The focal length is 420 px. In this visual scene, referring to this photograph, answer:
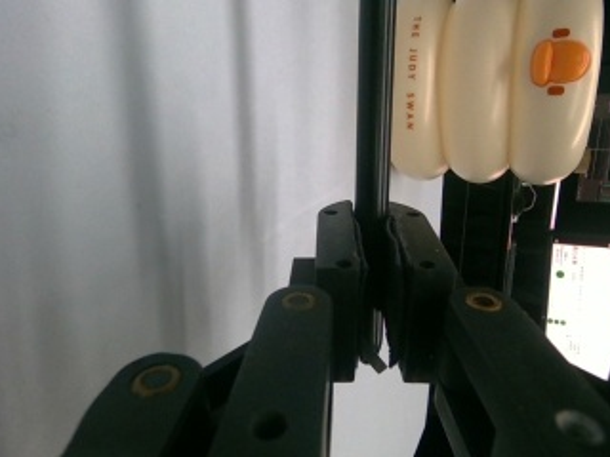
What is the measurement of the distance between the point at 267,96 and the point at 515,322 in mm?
95

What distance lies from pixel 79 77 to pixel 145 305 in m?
0.05

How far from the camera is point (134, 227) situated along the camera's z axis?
0.292ft

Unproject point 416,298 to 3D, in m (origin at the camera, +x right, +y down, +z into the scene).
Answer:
(0.021, 0.013, 0.076)

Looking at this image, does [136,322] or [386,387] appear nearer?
[136,322]

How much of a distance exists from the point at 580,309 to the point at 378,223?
201.4cm

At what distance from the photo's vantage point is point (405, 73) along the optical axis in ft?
0.62

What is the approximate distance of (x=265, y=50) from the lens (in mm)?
124

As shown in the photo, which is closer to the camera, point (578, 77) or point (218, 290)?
point (218, 290)

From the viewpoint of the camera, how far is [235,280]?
12.1cm

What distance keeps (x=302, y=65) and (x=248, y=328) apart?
9.0 centimetres

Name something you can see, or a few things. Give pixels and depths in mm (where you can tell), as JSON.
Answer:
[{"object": "holder", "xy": [494, 86], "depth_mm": 174}, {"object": "dark shaft", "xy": [374, 143]}]

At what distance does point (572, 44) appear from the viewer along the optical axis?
0.16 metres

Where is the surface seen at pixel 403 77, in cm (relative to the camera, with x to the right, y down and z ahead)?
(4.6, -7.1, 19.1)

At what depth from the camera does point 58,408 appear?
0.08m

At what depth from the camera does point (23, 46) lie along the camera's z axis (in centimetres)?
6.8

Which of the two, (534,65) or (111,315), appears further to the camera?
(534,65)

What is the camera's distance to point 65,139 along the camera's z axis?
0.07 metres
